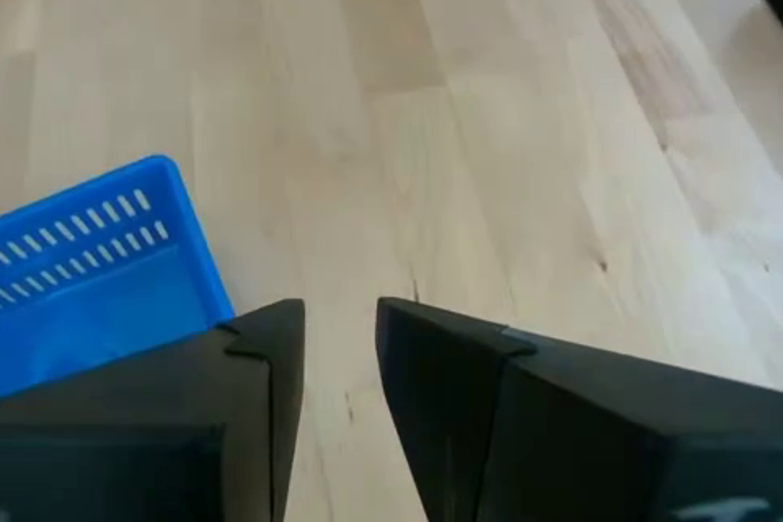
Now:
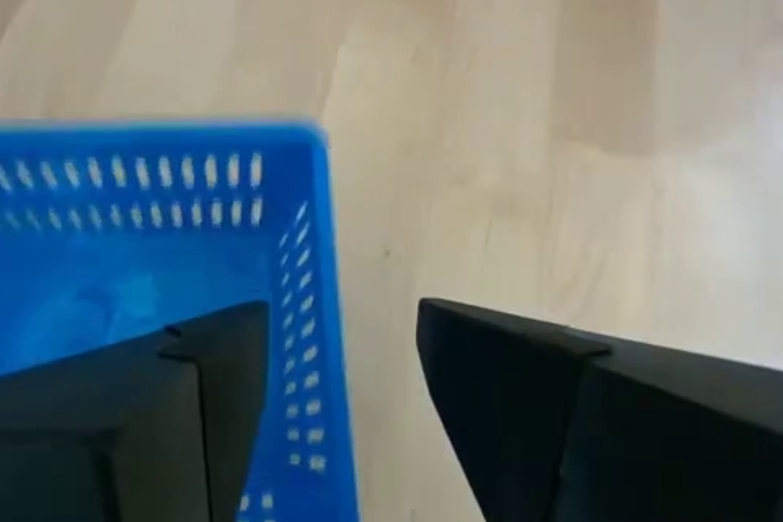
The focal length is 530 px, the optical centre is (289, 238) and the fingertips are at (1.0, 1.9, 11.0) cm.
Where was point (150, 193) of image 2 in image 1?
[78, 243]
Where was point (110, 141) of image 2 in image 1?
[31, 215]
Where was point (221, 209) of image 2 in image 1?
[134, 237]
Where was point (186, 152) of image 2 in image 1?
[87, 205]
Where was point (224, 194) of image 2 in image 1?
[130, 225]
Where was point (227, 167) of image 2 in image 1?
[120, 204]
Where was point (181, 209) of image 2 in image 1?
[106, 248]
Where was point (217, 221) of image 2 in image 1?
[137, 247]
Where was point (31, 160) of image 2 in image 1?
out of view
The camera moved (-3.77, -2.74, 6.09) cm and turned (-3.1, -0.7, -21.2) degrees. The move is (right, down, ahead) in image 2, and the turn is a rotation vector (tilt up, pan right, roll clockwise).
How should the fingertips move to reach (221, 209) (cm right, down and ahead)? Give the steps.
Match in image 1: (134, 237)
Lens distortion: small
Corrected for the turn = (134, 237) rotated by (3.1, 0.7, 21.2) degrees = (156, 154)
Disparity in x = 156 − 221 = -65 px
Pixels from centre = 156 − 289 = -133 px
Depth = (focal length × move right − pixels from centre × move ahead) ÷ disparity = (530 × (-3.77) − (-133) × 6.09) ÷ (-65) = (-1998.1 − (-809.97)) ÷ (-65) = -1188.13 ÷ (-65) = 18.3 cm
Right of the camera = (x − centre x) × depth ÷ focal length = (221 − 289) × 18.3 ÷ 530 = -2.3 cm
Down from the camera = (y − centre y) × depth ÷ focal length = (209 − 238) × 18.3 ÷ 530 = -1.0 cm
From the fingertips = (right, down, depth) − fingertips = (-2.3, -1.0, 18.3) − (1.0, 1.9, 11.0) = (-3.3, -2.9, 7.3) cm
Between the fingers? no
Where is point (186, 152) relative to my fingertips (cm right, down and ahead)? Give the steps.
Match in image 1: (87, 205)
Lens distortion: small
Corrected for the turn = (87, 205) rotated by (3.1, 0.7, 21.2) degrees = (123, 107)
Disparity in x = 123 − 186 = -63 px
Pixels from centre = 123 − 289 = -166 px
Depth = (focal length × move right − pixels from centre × move ahead) ÷ disparity = (530 × (-3.77) − (-166) × 6.09) ÷ (-63) = (-1998.1 − (-1010.94)) ÷ (-63) = -987.16 ÷ (-63) = 15.7 cm
Right of the camera = (x − centre x) × depth ÷ focal length = (186 − 289) × 15.7 ÷ 530 = -3.1 cm
Down from the camera = (y − centre y) × depth ÷ focal length = (152 − 238) × 15.7 ÷ 530 = -2.5 cm
From the fingertips = (right, down, depth) − fingertips = (-3.1, -2.5, 15.7) − (1.0, 1.9, 11.0) = (-4.1, -4.4, 4.7) cm
Between the fingers? no
